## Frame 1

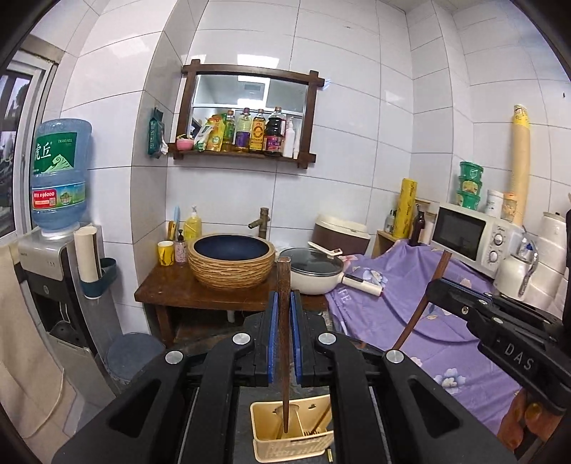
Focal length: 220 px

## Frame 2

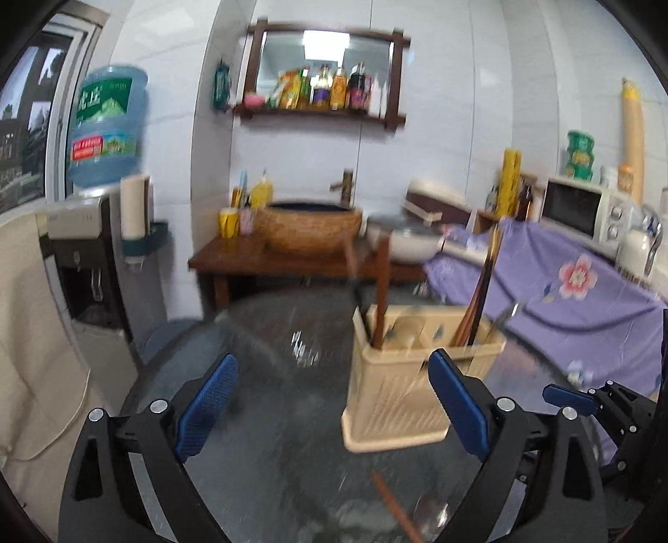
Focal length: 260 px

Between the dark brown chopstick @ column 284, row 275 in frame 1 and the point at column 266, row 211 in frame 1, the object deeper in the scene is the point at column 266, row 211 in frame 1.
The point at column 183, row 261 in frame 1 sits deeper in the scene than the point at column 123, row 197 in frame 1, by 37 centimetres.
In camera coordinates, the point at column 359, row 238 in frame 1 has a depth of 105 centimetres.
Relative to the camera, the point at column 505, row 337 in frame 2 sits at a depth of 48 centimetres.
